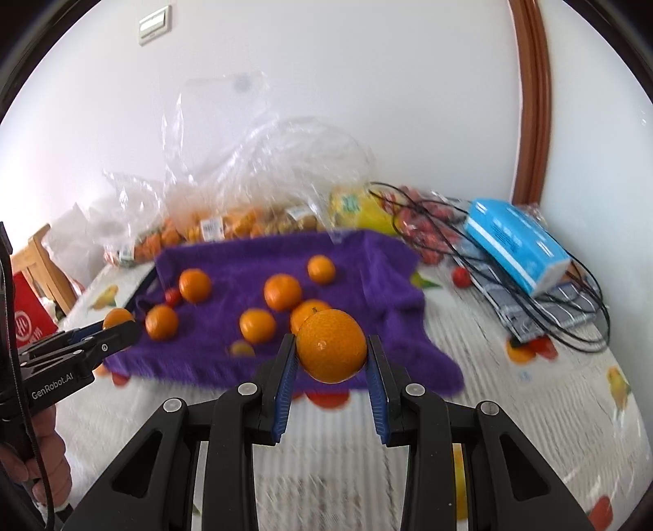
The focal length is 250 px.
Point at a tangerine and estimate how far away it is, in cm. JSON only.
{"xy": [257, 323], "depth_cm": 22.8}
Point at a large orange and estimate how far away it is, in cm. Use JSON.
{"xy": [332, 347], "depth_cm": 10.1}
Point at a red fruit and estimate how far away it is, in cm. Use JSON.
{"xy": [461, 277], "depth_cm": 28.6}
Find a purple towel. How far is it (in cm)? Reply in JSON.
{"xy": [372, 288], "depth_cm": 27.1}
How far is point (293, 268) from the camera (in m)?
0.338
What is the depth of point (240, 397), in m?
0.071
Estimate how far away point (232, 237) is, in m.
0.397
